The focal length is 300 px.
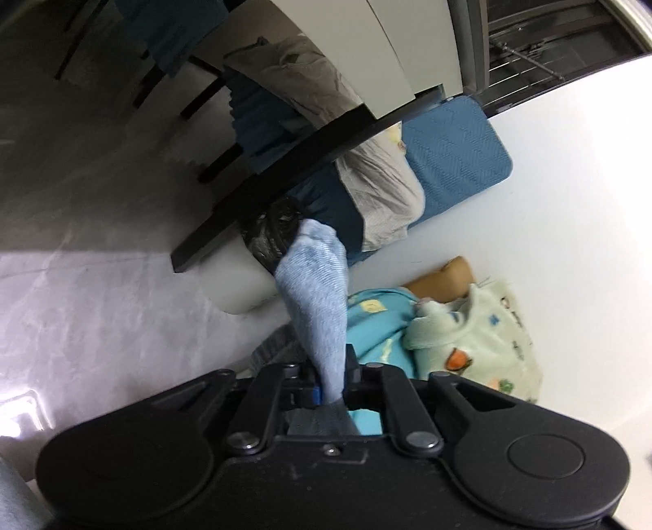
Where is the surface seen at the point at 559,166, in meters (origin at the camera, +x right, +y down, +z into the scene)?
(0.813, -0.409, 0.803)

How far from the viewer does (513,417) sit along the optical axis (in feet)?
0.201

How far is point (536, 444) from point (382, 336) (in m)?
0.441

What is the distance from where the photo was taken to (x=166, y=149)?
0.738 m

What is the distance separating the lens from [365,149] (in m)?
0.607

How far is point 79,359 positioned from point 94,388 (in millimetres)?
55

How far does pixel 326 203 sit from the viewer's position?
710 mm

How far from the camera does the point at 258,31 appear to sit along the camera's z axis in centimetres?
60.6

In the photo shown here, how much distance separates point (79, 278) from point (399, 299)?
2.256 ft

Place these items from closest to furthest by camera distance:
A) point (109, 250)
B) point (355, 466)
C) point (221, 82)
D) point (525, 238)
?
1. point (355, 466)
2. point (109, 250)
3. point (221, 82)
4. point (525, 238)

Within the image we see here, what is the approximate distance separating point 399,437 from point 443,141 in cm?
101.7

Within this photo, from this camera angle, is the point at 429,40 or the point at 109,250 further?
the point at 109,250

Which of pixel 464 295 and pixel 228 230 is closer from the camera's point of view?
pixel 228 230

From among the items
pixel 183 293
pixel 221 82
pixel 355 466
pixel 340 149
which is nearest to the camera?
pixel 355 466

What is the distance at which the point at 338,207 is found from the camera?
693 mm

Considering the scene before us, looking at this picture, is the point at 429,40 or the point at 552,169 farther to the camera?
the point at 552,169

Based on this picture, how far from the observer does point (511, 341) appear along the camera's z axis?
2.107ft

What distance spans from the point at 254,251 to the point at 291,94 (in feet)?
1.221

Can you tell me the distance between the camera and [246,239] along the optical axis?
580mm

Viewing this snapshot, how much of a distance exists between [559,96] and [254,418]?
1.333 meters

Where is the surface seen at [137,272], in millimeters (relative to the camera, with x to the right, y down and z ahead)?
(-410, -17, 541)

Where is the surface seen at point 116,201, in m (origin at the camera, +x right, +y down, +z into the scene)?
(-0.491, -0.179, 0.544)

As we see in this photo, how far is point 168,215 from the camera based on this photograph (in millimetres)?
671
